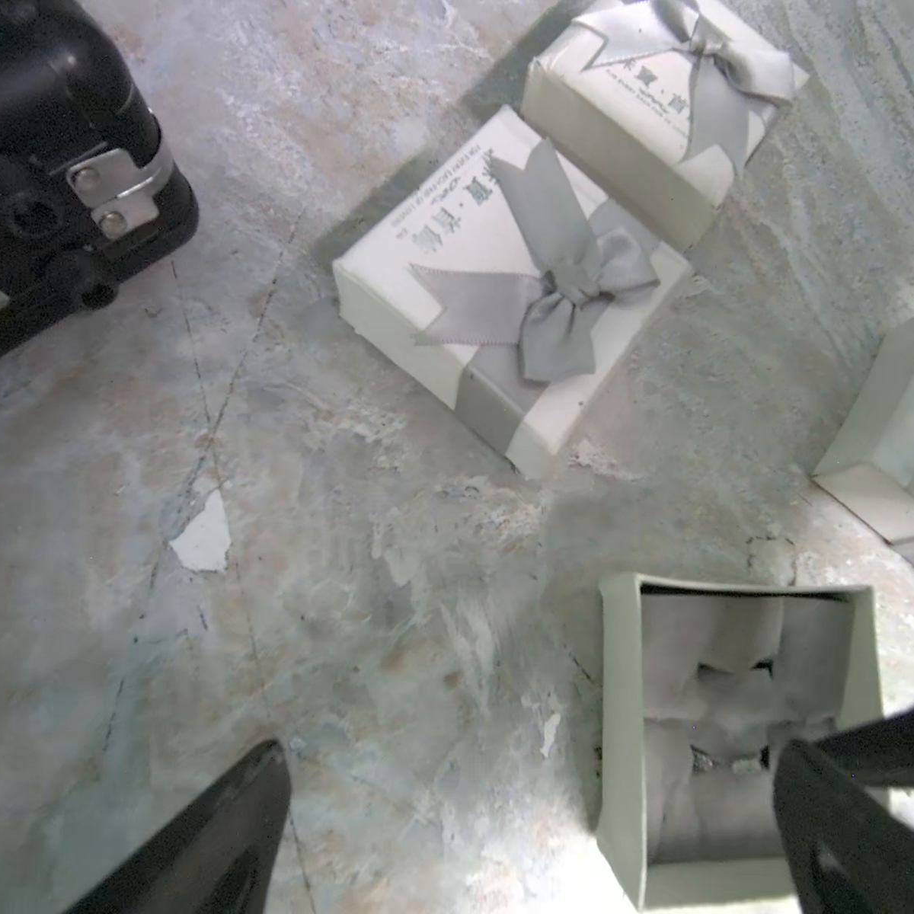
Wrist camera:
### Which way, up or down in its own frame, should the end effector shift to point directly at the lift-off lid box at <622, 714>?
Down.

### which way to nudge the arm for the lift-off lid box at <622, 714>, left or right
right

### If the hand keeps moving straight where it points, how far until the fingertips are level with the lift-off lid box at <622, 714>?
34 millimeters forward.

